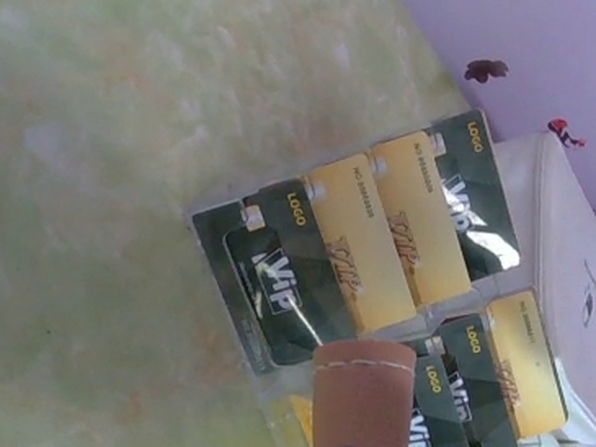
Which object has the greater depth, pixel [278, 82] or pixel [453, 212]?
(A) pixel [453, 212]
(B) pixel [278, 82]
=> B
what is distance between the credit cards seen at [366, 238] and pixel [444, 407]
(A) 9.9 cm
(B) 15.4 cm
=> A
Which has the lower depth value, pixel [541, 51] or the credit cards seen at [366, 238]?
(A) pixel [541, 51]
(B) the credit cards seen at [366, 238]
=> B
